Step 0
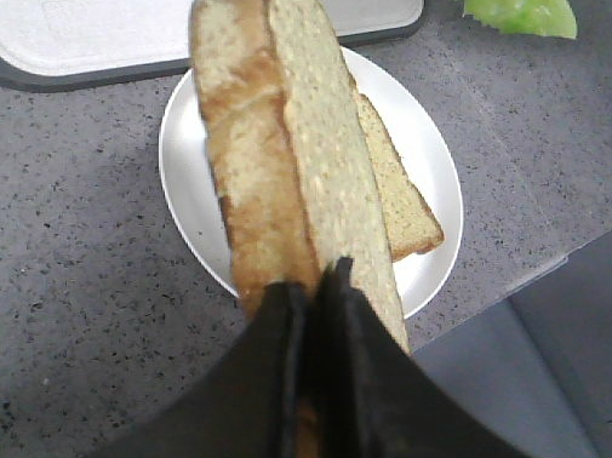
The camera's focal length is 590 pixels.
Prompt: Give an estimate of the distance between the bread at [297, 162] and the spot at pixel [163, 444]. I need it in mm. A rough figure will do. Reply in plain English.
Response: About 66 mm, straight-line.

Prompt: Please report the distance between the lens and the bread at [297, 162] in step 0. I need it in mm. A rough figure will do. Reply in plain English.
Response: The bread at [297, 162] in step 0 sits about 120 mm away.

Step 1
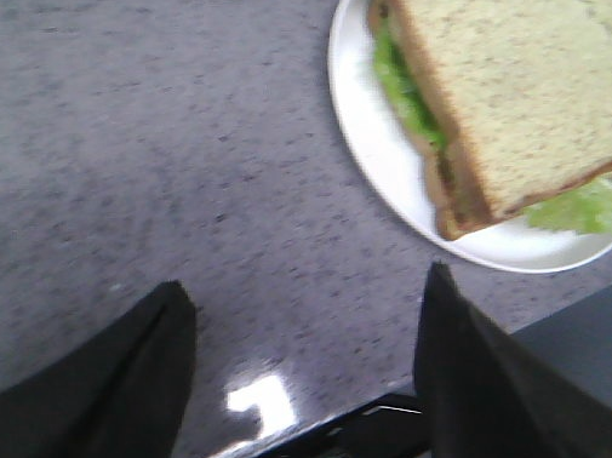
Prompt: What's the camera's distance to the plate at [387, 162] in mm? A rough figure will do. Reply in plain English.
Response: The camera is 286 mm from the plate at [387, 162].

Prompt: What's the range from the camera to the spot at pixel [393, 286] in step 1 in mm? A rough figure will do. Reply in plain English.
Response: Its depth is about 277 mm.

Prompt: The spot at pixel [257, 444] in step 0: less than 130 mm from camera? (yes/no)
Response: yes

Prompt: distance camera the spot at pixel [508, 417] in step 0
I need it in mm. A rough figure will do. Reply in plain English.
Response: The spot at pixel [508, 417] in step 0 sits about 1357 mm away.

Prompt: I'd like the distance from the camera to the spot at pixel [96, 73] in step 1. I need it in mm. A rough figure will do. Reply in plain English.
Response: The spot at pixel [96, 73] in step 1 sits about 260 mm away.

